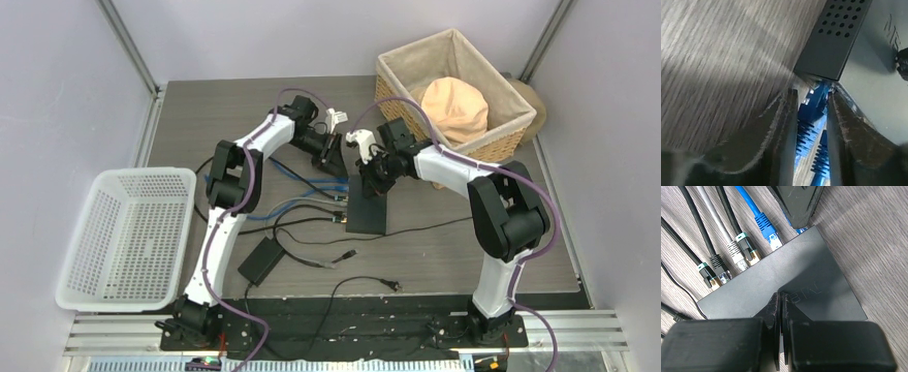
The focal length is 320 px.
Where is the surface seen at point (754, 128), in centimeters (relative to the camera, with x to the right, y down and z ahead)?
(-0.9, 1.0, 9.9)

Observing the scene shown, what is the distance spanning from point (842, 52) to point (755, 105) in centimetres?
4.6

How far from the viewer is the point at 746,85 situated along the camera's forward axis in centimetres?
13.3

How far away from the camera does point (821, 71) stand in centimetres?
14.8

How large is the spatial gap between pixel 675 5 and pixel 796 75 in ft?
0.238

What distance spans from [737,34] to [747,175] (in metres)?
0.086

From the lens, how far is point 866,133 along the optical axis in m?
0.092

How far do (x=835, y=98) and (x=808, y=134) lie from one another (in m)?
0.034

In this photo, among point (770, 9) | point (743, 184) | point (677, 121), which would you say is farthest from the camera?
point (770, 9)

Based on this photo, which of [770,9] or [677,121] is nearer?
[677,121]

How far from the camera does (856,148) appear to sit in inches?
3.18

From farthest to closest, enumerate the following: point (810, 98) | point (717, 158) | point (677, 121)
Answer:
point (810, 98) → point (677, 121) → point (717, 158)

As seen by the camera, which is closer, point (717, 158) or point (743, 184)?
point (743, 184)

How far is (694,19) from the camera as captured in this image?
0.350ft

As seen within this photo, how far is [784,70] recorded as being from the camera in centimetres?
14.9

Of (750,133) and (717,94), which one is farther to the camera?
(717,94)

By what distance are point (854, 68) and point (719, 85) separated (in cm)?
6.5

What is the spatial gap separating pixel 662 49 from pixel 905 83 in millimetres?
167

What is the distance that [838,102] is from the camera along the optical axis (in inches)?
4.86

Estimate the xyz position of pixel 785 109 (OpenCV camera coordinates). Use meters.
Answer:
(0.001, 0.006, 0.117)

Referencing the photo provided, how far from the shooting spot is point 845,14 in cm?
15.4

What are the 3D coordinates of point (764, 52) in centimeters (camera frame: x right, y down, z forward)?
(-0.8, -1.7, 13.7)

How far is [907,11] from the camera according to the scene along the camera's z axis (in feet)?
0.634
